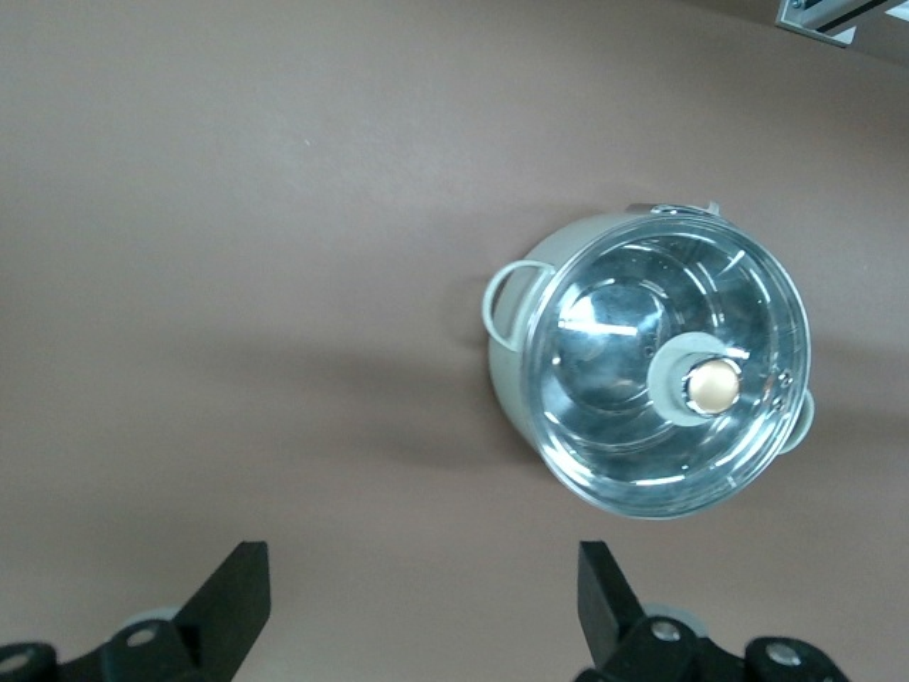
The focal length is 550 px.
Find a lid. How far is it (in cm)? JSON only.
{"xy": [663, 368], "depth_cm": 39.5}
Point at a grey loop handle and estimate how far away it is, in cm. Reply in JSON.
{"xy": [509, 341], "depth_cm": 43.4}
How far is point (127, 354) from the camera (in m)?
0.50
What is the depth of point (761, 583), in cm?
64.7
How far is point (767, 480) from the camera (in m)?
0.62
